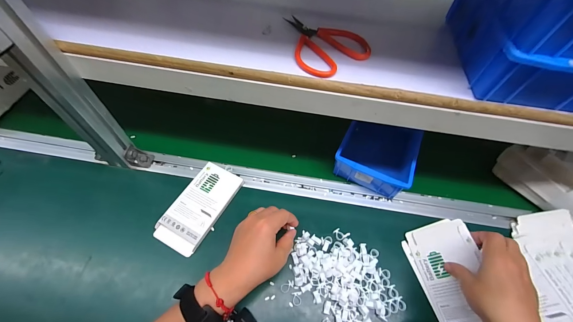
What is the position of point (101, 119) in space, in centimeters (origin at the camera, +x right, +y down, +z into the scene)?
(-28.9, -6.5, 39.8)

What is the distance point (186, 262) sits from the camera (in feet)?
1.289

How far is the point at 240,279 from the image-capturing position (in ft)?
0.999

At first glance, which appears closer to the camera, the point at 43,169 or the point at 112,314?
the point at 112,314

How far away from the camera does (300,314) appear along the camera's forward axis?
1.200ft

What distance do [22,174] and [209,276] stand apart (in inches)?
16.34

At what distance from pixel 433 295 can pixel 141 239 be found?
461 mm

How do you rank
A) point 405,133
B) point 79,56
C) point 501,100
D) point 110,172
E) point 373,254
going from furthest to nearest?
point 405,133
point 110,172
point 373,254
point 79,56
point 501,100

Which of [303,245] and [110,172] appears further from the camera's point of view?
[110,172]

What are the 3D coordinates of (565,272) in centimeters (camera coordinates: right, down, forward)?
(41.5, 16.6, 37.9)

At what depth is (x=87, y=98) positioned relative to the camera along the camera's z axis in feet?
1.202

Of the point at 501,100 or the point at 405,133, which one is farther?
the point at 405,133

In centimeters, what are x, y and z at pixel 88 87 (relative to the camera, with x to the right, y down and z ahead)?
(-28.3, -10.5, 36.3)

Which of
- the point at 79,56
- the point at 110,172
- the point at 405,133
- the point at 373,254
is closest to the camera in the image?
the point at 79,56

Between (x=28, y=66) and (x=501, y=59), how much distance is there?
515 mm

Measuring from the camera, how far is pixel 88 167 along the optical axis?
465 millimetres

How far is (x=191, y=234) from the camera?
403 millimetres

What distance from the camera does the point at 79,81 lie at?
347mm

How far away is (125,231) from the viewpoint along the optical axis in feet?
1.355

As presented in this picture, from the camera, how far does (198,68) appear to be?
1.013 ft

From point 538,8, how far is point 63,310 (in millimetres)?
645

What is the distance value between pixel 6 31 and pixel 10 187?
31.9 centimetres

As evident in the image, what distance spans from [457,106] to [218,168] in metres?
0.375
